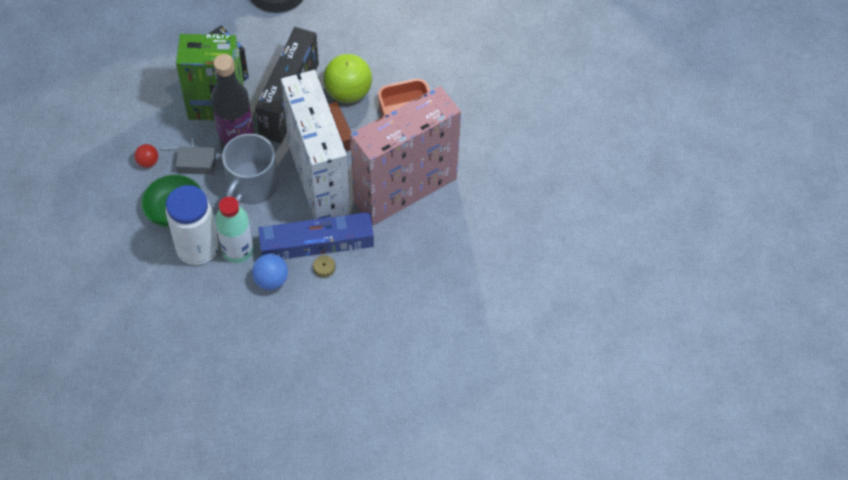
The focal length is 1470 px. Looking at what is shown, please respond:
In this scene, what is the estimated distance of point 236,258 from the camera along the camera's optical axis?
7.727ft

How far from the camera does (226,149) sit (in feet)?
7.804

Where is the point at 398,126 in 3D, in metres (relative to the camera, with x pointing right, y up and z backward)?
(-0.039, 0.175, -2.263)

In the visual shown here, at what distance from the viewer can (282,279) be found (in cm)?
231.4

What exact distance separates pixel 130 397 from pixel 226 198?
33.8 centimetres

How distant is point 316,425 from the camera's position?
2233 millimetres

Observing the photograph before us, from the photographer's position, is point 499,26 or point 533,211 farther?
point 499,26

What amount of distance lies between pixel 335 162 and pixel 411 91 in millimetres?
339

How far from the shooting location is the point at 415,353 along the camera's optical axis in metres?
2.294

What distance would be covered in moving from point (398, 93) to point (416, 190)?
0.218 metres

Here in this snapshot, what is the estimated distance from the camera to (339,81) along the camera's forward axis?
97.06 inches

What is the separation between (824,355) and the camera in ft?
7.556

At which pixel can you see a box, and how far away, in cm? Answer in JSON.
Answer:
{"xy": [317, 236], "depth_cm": 235.1}

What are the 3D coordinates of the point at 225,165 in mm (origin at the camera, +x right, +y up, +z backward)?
(-318, 120, -2360)

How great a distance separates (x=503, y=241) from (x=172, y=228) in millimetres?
532

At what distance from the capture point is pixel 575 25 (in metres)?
2.614
